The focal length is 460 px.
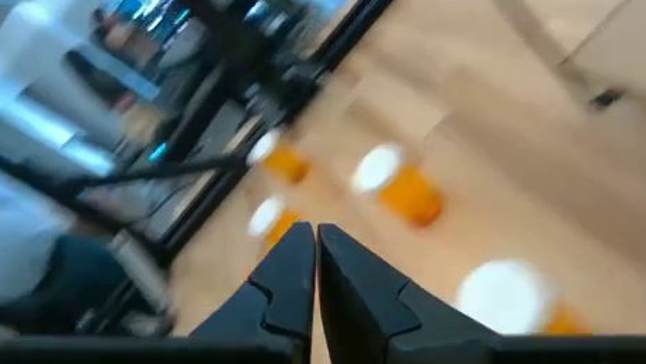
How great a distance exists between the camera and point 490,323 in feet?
0.749

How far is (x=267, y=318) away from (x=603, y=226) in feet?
0.928

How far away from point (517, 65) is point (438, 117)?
0.083m

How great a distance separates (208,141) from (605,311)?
3.202 feet

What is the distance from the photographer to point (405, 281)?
0.249 ft

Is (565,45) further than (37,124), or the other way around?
(37,124)

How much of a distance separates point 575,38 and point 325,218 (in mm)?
287

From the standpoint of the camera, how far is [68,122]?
12.149ft

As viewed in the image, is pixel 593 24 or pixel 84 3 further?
pixel 84 3

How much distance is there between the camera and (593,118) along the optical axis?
1.091 ft

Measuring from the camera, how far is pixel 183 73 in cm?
124.3

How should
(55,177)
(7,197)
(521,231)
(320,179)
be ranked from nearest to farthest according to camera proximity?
(521,231)
(320,179)
(55,177)
(7,197)

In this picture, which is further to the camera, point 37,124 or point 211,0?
point 37,124

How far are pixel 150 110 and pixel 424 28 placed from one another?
0.896 m

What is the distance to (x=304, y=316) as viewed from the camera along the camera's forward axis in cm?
6.3

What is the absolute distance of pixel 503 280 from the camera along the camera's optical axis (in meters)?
0.237

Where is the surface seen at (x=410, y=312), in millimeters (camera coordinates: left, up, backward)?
(-12, -18, -65)

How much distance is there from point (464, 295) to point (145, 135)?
110.2 cm

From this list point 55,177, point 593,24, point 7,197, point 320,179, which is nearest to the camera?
point 593,24

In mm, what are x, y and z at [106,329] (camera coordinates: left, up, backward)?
(415, -282, -836)

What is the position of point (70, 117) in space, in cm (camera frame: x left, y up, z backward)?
(219.0, 55.8, -370.0)

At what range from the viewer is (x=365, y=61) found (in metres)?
0.659

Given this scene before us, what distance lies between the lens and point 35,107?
141.21 inches
